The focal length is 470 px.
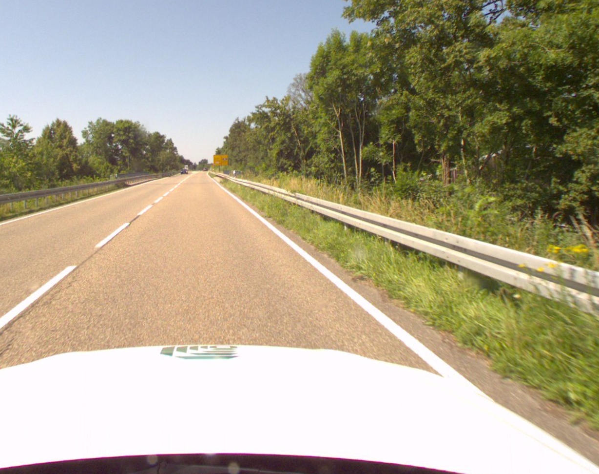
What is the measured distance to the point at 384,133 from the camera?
22.8 meters

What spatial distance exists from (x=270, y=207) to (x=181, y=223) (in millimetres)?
3103

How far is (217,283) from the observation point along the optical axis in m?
6.27

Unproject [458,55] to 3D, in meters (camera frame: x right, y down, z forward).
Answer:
(4.19, -4.89, 13.60)

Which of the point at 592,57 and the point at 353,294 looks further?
the point at 592,57

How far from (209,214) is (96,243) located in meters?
6.12

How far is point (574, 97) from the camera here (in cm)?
1240

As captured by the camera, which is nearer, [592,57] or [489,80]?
[592,57]

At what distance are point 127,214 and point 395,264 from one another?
11276mm

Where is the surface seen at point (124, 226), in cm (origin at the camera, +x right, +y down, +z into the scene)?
(-457, -20, 1174)

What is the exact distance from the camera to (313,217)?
36.6 ft

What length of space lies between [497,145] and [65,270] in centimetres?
1648

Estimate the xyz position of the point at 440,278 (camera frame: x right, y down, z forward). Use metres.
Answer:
(1.44, 0.40, 5.73)

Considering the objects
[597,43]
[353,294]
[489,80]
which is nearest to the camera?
[353,294]

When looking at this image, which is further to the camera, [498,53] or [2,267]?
[498,53]

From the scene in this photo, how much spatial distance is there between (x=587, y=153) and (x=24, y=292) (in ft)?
40.2

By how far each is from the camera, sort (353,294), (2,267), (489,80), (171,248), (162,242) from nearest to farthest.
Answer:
(353,294)
(2,267)
(171,248)
(162,242)
(489,80)

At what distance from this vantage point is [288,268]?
7321 millimetres

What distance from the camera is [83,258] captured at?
7561mm

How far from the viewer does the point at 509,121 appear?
617 inches

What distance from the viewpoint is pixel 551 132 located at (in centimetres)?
1336

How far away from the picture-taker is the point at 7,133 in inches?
1055

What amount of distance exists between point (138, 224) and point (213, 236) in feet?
10.1
